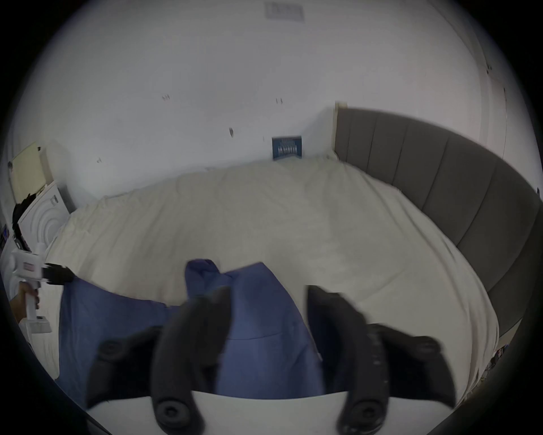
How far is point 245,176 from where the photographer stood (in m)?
0.66

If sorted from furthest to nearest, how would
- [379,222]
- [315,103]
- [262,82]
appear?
[315,103]
[262,82]
[379,222]

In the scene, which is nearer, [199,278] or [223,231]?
[199,278]

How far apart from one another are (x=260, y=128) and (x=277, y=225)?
662 mm

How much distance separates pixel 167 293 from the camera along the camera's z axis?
0.25 m

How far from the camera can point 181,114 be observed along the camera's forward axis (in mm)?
656

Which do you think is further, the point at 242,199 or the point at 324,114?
the point at 324,114

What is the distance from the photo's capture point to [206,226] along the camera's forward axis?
400 mm

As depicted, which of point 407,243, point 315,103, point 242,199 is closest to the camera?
point 407,243

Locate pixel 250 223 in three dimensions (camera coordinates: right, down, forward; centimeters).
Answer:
(-5.3, 1.3, 40.0)

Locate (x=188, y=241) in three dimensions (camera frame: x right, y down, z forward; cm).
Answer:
(-20.4, 5.9, 35.7)

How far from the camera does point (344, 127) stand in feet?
2.24

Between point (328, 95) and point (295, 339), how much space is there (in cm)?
108.2

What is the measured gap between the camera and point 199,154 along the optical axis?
810 millimetres

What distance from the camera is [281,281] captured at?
0.883ft

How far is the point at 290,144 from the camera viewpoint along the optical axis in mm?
878

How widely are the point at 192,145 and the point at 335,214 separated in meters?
0.82

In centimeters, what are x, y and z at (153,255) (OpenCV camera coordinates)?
(-29.4, 9.2, 32.1)

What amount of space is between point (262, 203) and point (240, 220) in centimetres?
9.6

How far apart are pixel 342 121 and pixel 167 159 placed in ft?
3.27

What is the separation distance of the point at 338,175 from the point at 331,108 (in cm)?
52.6

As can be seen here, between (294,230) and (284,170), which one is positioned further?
(284,170)

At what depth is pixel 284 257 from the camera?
31.0 centimetres
